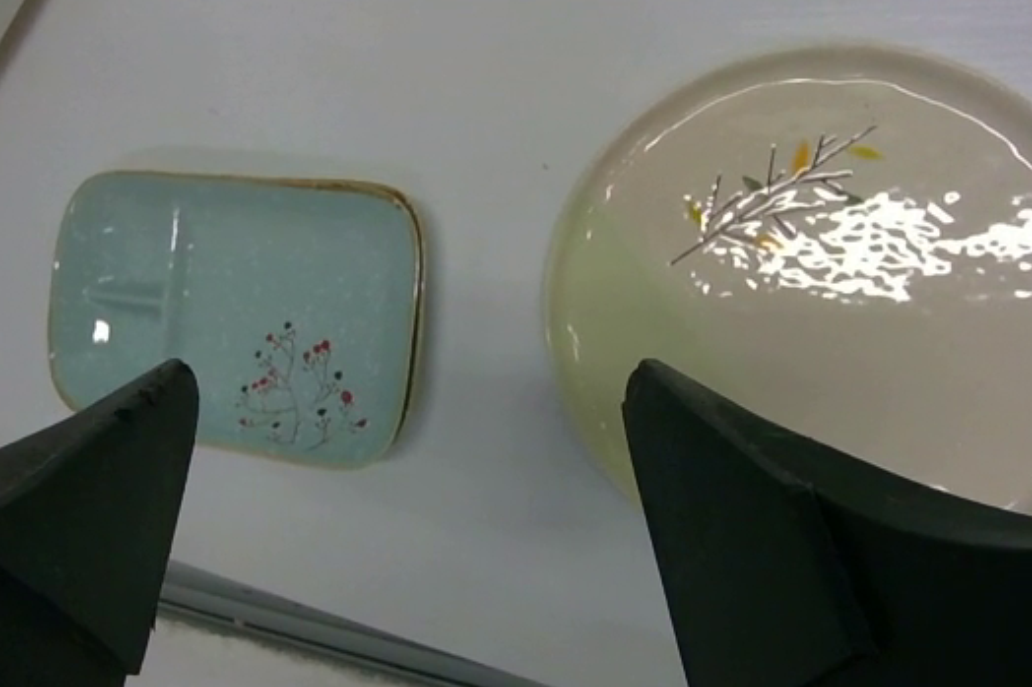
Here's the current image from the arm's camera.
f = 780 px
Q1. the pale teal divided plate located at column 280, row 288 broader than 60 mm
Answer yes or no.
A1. Yes

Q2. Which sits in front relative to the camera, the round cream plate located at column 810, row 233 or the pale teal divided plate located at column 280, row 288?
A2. It looks like the round cream plate is nearer.

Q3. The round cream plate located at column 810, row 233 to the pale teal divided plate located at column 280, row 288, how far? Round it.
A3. It's about 9 in.

